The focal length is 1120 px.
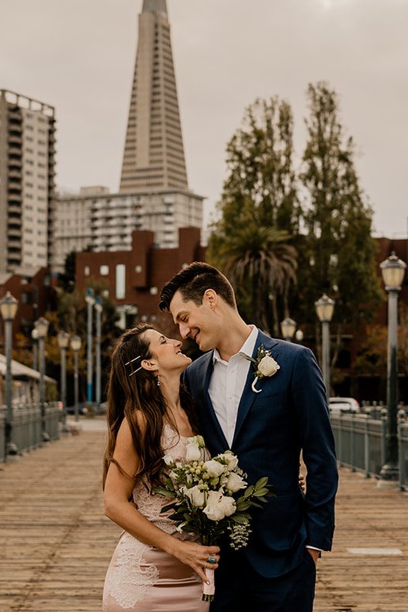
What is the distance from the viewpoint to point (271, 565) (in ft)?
13.0

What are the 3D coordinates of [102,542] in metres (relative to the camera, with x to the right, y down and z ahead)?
(-1.21, 2.83, 13.31)

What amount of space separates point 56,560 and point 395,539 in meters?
4.29

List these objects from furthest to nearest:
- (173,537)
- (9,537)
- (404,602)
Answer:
(9,537) > (404,602) > (173,537)

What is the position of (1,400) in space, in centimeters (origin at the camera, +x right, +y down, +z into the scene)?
(-898, 421, 4962)

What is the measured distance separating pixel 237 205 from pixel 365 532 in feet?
151

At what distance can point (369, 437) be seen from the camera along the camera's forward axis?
2380 cm

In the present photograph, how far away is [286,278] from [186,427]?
5238 cm

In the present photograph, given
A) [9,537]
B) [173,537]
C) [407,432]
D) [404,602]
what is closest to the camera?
[173,537]

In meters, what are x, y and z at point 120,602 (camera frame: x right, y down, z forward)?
(-0.29, 1.05, 3.94)

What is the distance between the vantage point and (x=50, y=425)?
3976 centimetres

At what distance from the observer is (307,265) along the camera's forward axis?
195 feet

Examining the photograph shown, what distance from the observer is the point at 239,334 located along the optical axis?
4.20 meters

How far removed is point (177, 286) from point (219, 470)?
794 millimetres

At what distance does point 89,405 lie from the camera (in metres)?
69.3

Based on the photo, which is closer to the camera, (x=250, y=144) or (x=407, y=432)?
(x=407, y=432)

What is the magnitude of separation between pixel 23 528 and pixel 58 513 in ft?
6.22

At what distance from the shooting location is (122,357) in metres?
4.03

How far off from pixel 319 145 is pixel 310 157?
802 mm

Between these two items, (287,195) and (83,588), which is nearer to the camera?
(83,588)

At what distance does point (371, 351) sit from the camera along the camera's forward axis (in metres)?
76.2

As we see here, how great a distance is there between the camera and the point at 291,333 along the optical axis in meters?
49.1

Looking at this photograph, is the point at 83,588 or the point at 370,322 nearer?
the point at 83,588
